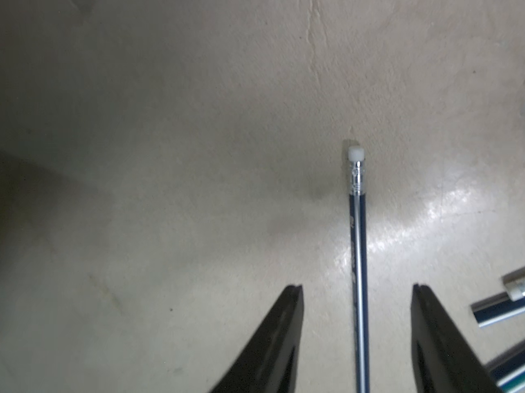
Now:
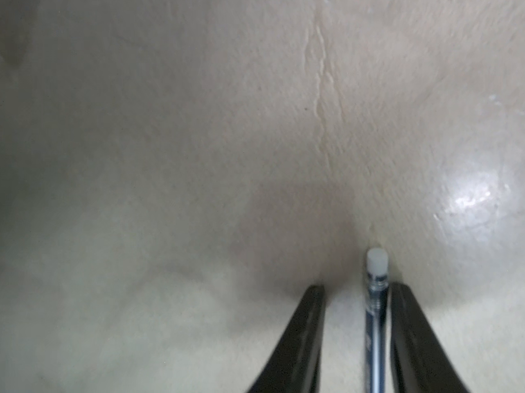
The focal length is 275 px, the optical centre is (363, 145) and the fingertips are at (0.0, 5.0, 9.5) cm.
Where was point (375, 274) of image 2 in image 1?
[355, 161]
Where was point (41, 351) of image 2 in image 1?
[92, 251]
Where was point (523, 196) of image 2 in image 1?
[462, 99]
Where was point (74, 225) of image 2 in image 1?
[124, 140]
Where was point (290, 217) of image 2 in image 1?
[290, 124]
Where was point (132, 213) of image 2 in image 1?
[170, 127]
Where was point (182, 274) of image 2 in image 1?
[207, 177]
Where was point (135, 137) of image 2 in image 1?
[174, 64]
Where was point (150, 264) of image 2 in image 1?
[182, 170]
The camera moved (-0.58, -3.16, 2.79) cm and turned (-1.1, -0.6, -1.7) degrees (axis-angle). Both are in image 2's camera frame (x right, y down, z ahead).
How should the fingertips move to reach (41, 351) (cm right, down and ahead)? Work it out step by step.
In image 1: (92, 251)
Lens distortion: small
With the camera's turn undone = (92, 251) rotated by (1.1, 0.6, 1.7) degrees = (97, 236)
Parallax in y = 236 - 351 = -115 px
Pixels from centre = 236 - 145 = 91 px
Depth = (focal length × move down - pixels from centre × move ahead) / parallax = (275 × (-3.16) - 91 × 2.79) / (-115) = (-869 - 253.89) / (-115) = -1122.89 / (-115) = 9.8 cm
Right of the camera ≈ -11.5 cm
Down from the camera ≈ 6.9 cm
Offset = (right, down, depth) - fingertips = (-11.5, 6.9, 9.8) - (0.0, 5.0, 9.5) = (-11.5, 1.9, 0.3) cm
If I closed now, would that point be between the fingertips? no
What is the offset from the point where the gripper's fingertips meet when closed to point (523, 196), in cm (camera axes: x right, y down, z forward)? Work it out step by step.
In image 1: (462, 99)
Lens distortion: small
With the camera's turn undone = (462, 99) rotated by (1.1, 0.6, 1.7) degrees = (467, 96)
Parallax in y = 96 - 196 = -100 px
Pixels from centre = 96 - 145 = -49 px
Depth = (focal length × move down - pixels from centre × move ahead) / parallax = (275 × (-3.16) - (-49) × 2.79) / (-100) = (-869 - (-136.71)) / (-100) = -732.29 / (-100) = 7.3 cm
Right of the camera = (x - centre x) × depth / focal length = (523 - 363) × 7.3 / 275 = 4.2 cm
Down from the camera = (y - centre y) × depth / focal length = (196 - 145) × 7.3 / 275 = 1.4 cm
Offset = (right, down, depth) - fingertips = (4.2, 1.4, 7.3) - (0.0, 5.0, 9.5) = (4.2, -3.6, -2.2) cm
If I closed now, would that point be between the fingertips? no
